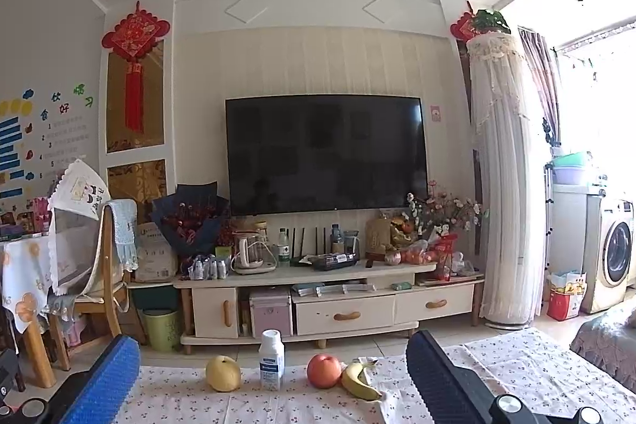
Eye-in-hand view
Measure the straight-line distance from the white cloth seen at 511,145 to the red apple seen at 325,369. (Unit: cm) Digits only.
Answer: 169.0
From the banana seen at 352,376, how far is the white bottle seen at 271,352? (Unit: cm) Digits only.
Answer: 18.5
Would you mind estimating how wide the red apple seen at 325,369 is? (Unit: cm) Digits only.
Answer: 7.6
